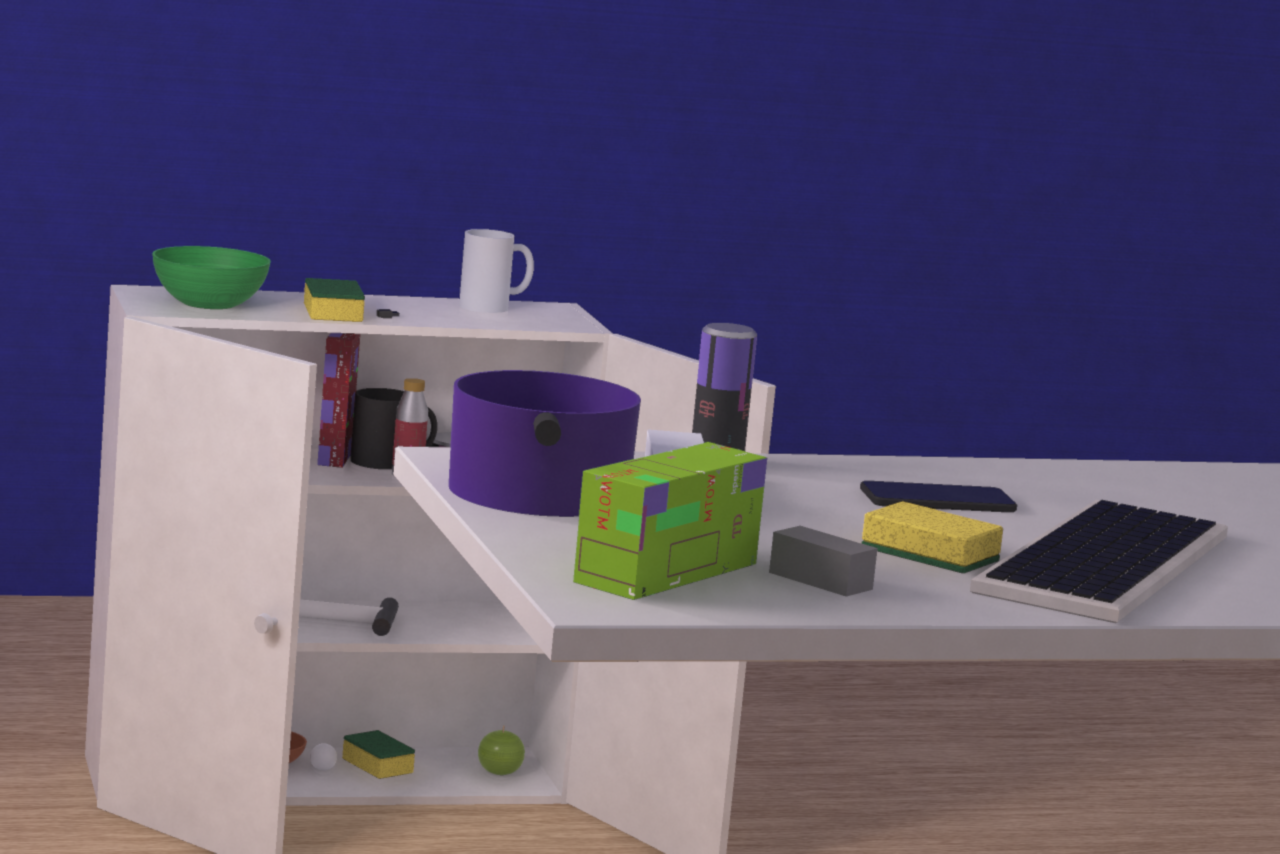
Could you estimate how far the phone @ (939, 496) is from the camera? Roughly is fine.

9 feet from the camera.

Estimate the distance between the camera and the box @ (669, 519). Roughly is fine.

Looks like 8 feet.

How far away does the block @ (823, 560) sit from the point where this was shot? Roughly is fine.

Approximately 8 feet.

